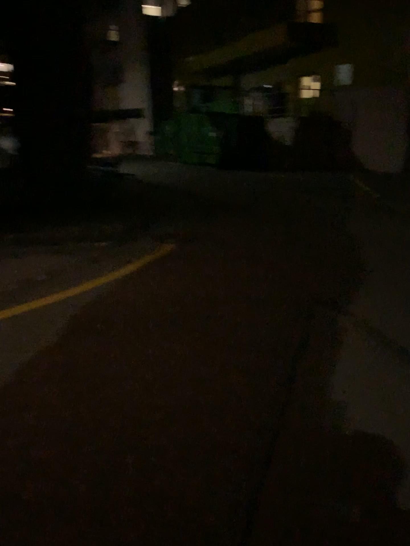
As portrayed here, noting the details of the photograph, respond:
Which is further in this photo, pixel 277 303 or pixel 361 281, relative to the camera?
pixel 361 281

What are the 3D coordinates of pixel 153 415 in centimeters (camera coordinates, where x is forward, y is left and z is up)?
(251, 28, -82)

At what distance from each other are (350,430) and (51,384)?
1754 millimetres

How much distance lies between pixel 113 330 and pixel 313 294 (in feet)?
6.43

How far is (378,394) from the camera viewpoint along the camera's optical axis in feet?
9.00

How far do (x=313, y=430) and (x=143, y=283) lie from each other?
265 centimetres

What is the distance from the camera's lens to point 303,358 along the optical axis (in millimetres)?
3186

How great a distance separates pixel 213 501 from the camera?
6.32 feet

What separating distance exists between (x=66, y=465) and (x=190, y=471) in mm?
576

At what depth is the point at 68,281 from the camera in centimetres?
465

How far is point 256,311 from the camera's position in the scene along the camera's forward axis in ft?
13.1

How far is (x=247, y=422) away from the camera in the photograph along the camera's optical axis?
8.11ft

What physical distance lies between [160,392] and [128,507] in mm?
889

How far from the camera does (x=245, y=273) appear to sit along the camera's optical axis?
499 cm

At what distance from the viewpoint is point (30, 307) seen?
13.0 ft

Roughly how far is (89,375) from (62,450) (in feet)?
2.36

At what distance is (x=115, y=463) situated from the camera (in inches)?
84.2

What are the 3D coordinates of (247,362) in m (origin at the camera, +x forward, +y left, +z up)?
(3.11, -0.30, -0.65)

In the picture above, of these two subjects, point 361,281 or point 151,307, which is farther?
point 361,281

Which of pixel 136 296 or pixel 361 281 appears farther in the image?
pixel 361 281

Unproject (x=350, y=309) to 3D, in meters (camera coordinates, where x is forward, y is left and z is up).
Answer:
(4.06, -1.30, -0.38)
